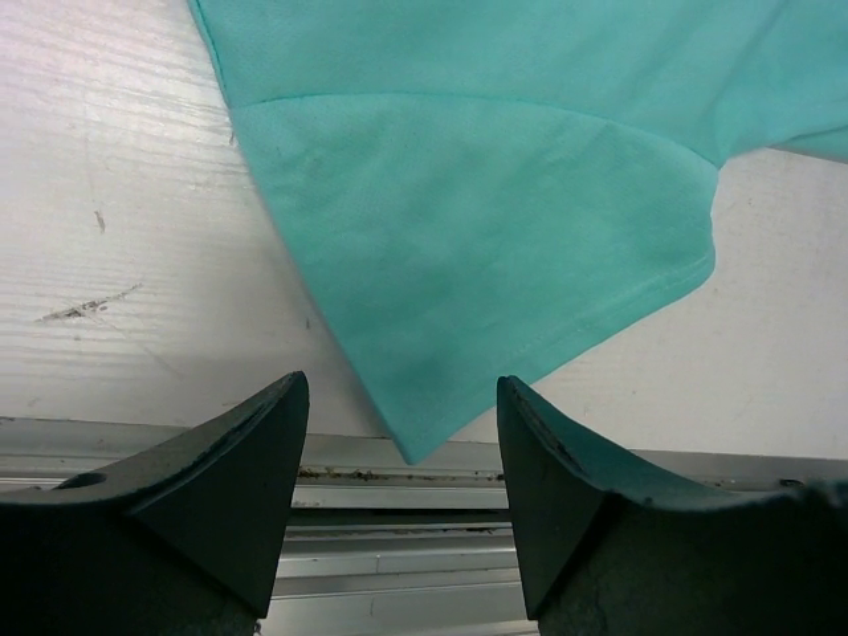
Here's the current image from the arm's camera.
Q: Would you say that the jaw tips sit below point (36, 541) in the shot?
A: No.
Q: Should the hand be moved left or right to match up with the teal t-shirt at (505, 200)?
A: Right, I think.
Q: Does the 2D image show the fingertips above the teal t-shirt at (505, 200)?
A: No.
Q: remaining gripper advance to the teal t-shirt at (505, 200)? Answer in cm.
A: It's 8.0 centimetres.
